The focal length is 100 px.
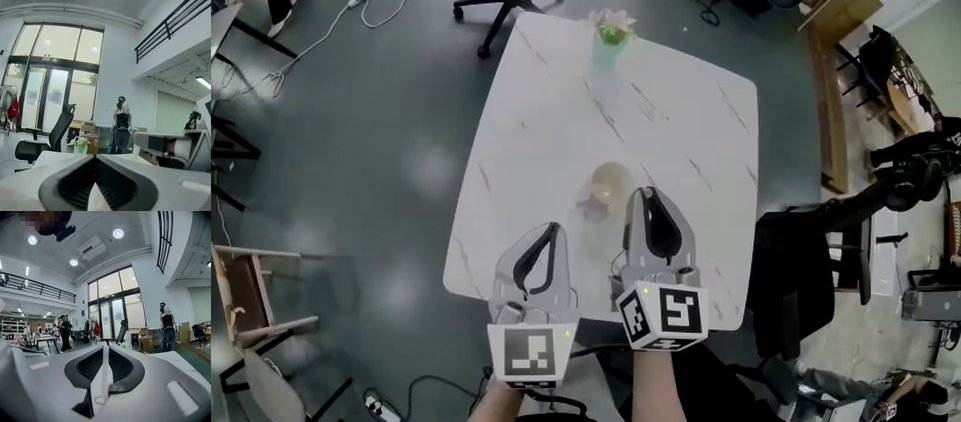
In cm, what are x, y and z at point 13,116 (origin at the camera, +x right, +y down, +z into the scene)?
(-266.0, 35.4, 214.7)

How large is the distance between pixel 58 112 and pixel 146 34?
404.9cm

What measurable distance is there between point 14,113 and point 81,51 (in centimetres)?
307.3

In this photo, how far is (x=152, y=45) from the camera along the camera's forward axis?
2.80 meters

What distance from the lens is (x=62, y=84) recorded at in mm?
3078

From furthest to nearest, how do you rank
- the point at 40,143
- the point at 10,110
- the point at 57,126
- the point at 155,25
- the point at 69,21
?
the point at 69,21 → the point at 155,25 → the point at 10,110 → the point at 57,126 → the point at 40,143

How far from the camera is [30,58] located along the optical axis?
2.71 meters

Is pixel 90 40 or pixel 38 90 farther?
pixel 90 40

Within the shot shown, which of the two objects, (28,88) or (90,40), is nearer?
(28,88)

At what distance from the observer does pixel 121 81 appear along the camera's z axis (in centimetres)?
330.2

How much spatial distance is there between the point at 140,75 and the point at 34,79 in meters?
3.60

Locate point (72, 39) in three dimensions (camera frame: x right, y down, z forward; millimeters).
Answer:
(-1226, -2567, 3198)

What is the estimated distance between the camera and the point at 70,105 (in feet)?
4.47

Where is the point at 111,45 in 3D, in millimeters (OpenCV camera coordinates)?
(249, -2192, 3263)

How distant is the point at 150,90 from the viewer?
11.744 ft

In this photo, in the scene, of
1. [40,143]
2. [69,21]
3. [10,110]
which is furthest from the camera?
[69,21]

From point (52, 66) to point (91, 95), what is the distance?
5.648 feet

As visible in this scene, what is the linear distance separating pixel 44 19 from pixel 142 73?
14.420ft

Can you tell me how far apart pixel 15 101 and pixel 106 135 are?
117.86 inches

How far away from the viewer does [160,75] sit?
324.0cm

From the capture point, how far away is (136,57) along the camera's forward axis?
3.45m

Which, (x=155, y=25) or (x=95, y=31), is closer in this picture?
(x=155, y=25)

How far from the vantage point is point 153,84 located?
11.926 feet
